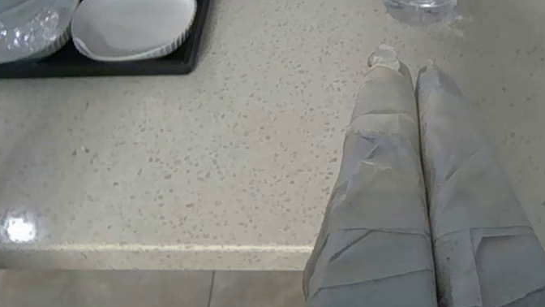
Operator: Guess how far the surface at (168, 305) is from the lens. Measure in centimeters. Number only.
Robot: 119.4
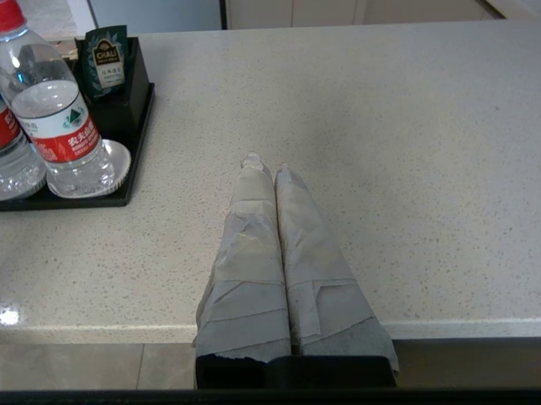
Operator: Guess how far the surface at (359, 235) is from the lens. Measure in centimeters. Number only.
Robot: 38.8
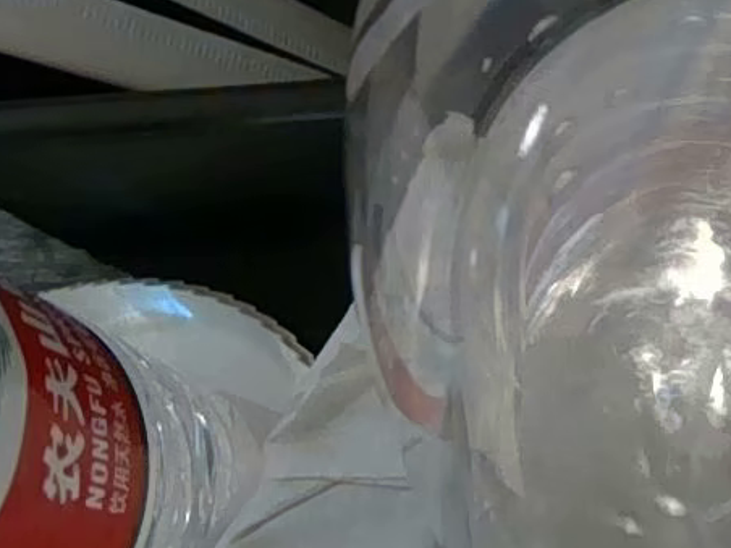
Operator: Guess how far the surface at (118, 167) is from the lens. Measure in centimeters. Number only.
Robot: 19.3
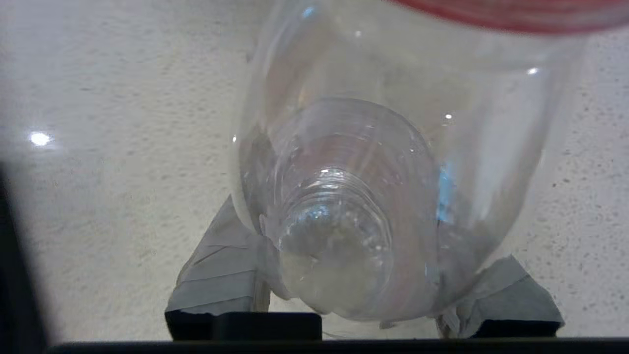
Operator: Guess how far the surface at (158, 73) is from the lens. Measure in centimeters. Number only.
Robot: 23.6
